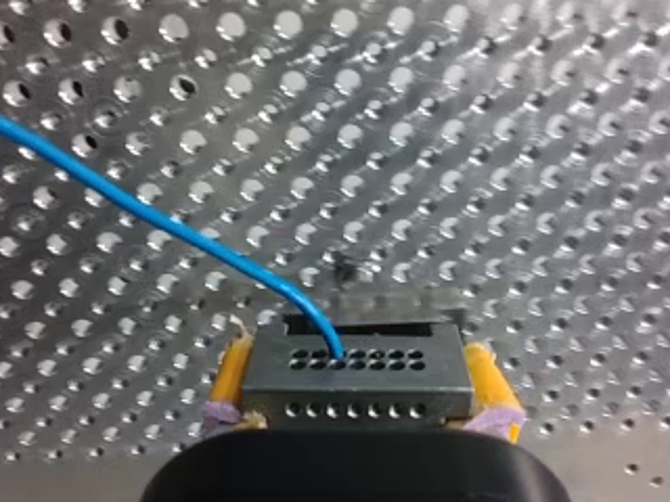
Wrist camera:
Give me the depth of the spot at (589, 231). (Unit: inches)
The spot at (589, 231) sits about 10.2 in away.
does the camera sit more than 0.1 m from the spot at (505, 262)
Yes.
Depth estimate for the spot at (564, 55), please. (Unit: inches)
Maybe 9.1 in.
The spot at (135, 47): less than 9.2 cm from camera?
No.
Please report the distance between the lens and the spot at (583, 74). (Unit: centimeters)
Approximately 23.4 cm.
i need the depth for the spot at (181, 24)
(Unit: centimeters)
Its depth is about 22.5 cm.
